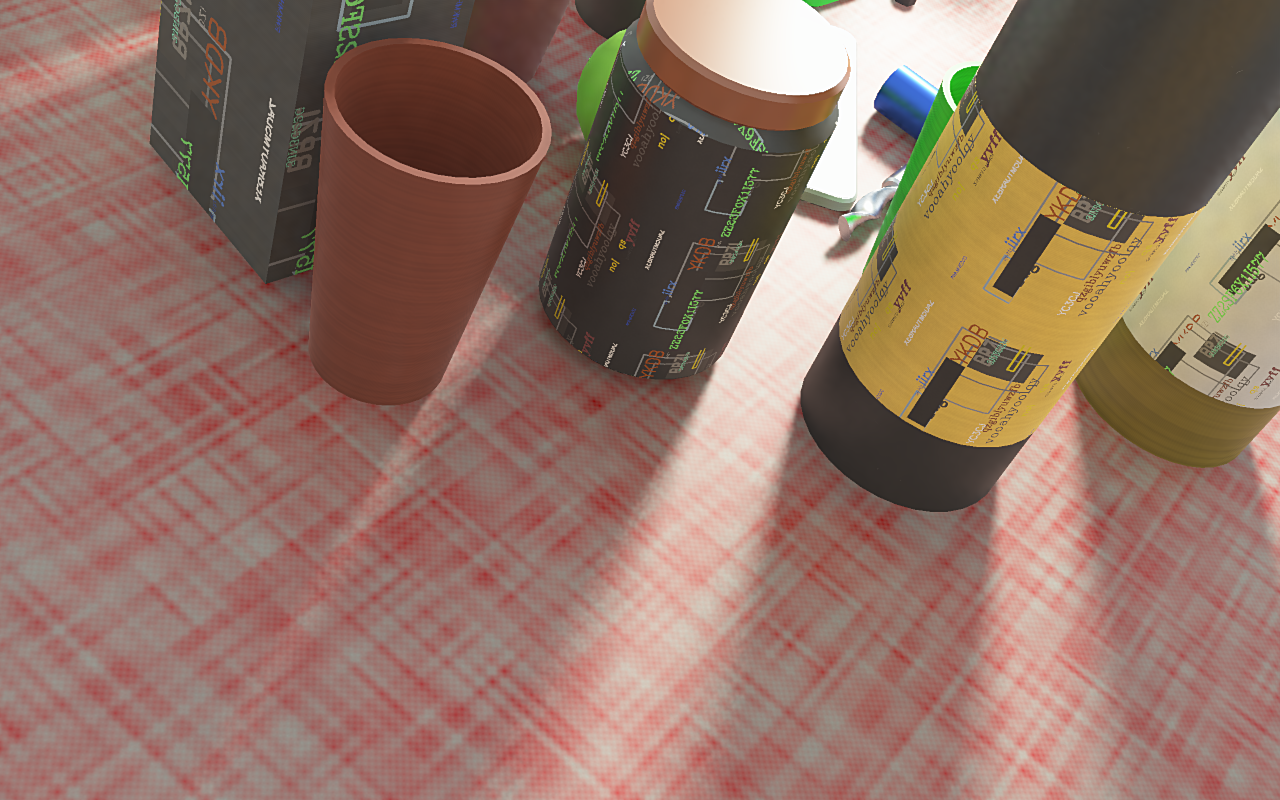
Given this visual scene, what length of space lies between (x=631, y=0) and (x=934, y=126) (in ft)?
0.623

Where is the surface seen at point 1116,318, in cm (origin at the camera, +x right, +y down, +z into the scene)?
(16.6, -2.8, 50.5)

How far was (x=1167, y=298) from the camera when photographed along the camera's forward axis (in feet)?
1.963

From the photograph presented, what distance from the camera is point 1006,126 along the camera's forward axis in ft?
1.516

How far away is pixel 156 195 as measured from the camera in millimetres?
553

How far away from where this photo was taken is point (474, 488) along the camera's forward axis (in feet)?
1.655

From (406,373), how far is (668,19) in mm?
150

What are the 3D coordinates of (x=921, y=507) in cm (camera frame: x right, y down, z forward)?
(10.9, 4.2, 56.3)

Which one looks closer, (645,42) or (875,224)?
(645,42)

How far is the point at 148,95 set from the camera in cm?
59.0

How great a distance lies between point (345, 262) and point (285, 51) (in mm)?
73

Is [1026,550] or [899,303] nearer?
[899,303]

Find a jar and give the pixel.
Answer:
(690, 179)

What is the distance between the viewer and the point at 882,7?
0.831 metres

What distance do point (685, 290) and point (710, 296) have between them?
1.1 centimetres

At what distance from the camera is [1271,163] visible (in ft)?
1.800

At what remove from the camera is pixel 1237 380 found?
23.45 inches

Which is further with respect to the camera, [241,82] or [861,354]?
[861,354]
